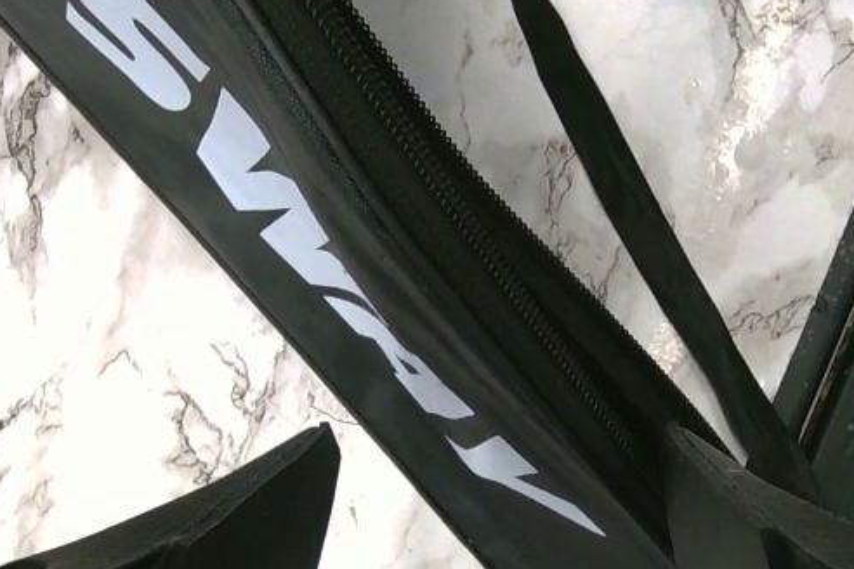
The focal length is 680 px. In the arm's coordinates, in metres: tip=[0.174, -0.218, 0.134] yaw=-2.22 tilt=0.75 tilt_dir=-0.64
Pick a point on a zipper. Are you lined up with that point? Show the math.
Zipper: pixel (636, 429)
Going straight down, the gripper lands at: (514, 370)
Gap right in the picture ≈ 0.033 m
Gap up in the picture ≈ 0.000 m
Picture right, in the arm's axes = (cos(yaw), sin(yaw)) = (cos(-2.22), sin(-2.22)) = (-0.605, -0.797)
Picture up, in the arm's axes = (-sin(yaw), cos(yaw)) = (0.797, -0.605)
Move = gap right · picture right + gap up · picture up = 0.033 · (-0.605, -0.797) + 0.000 · (0.797, -0.605) = (-0.020, -0.026) m
New position = tip + move = (0.174, -0.218) + (-0.020, -0.026) = (0.154, -0.244) m
Length of the move = √((-0.020)² + (-0.026)²) = 0.033 m
Lined up (within 0.02 m)? 0.033 ≥ 0.02, so no
